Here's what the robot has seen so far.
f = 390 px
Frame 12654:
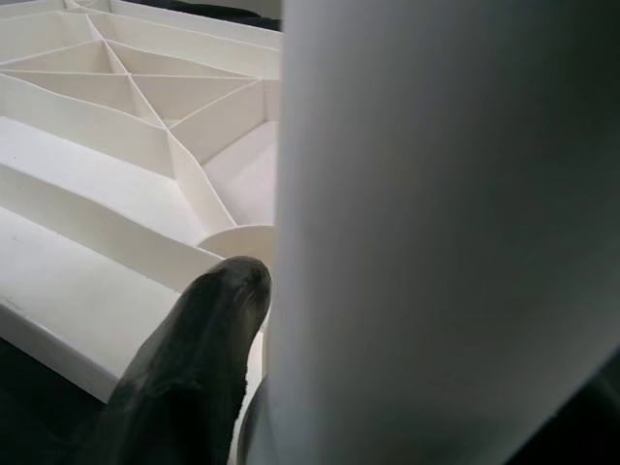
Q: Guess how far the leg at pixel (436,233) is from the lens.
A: Approx. 5.7 cm.
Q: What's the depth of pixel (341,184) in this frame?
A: Approx. 6.8 cm.
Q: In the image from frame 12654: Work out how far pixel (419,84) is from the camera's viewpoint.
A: Approx. 5.4 cm.
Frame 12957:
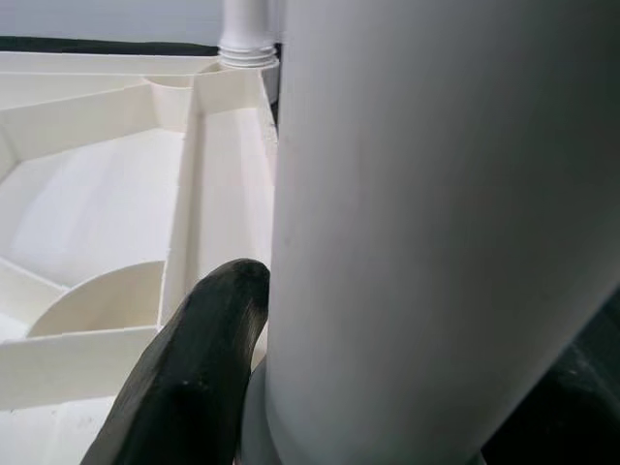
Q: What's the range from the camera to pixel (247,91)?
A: Approx. 26.5 cm.
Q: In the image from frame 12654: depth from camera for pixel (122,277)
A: Approx. 14.9 cm.
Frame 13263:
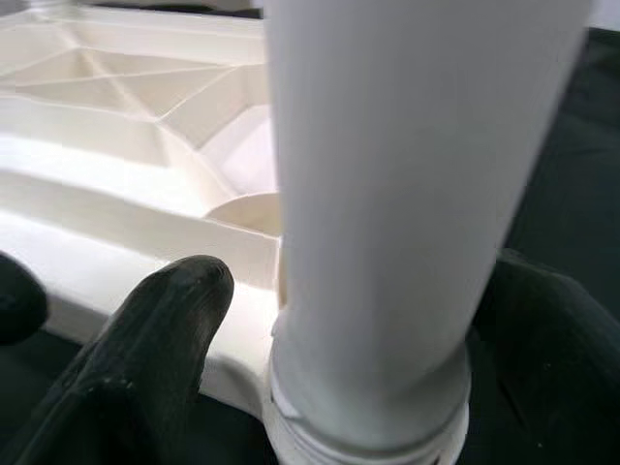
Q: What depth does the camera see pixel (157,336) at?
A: Approx. 6.0 cm.
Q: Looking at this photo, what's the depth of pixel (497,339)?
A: Approx. 7.3 cm.
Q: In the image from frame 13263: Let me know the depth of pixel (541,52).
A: Approx. 3.6 cm.
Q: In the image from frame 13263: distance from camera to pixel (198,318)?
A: Approx. 7.1 cm.
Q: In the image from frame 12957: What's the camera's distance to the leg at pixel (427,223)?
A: Approx. 3.9 cm.
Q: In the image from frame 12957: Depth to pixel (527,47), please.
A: Approx. 3.1 cm.
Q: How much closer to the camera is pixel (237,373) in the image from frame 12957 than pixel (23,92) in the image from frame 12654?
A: 16.6 cm.
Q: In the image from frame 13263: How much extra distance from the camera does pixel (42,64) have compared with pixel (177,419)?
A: Approx. 23.3 cm.
